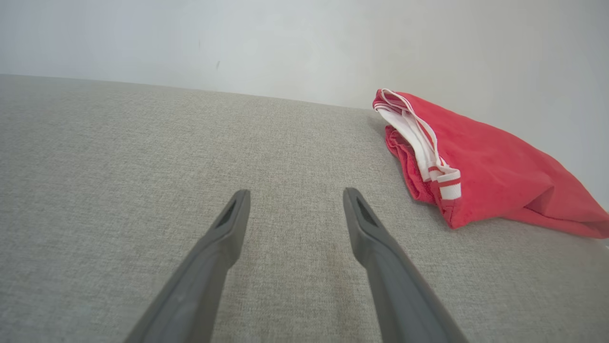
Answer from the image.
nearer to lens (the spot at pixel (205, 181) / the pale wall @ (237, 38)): The spot at pixel (205, 181).
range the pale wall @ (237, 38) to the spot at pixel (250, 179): 38.7 centimeters.
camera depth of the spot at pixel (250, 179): 17.7 centimeters.
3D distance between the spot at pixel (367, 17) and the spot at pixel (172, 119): 38.9 centimeters.
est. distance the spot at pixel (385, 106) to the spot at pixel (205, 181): 21.6 centimeters.
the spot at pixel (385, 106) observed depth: 27.3 centimeters.
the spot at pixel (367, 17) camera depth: 41.5 centimeters.
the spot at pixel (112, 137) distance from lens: 18.9 centimeters.
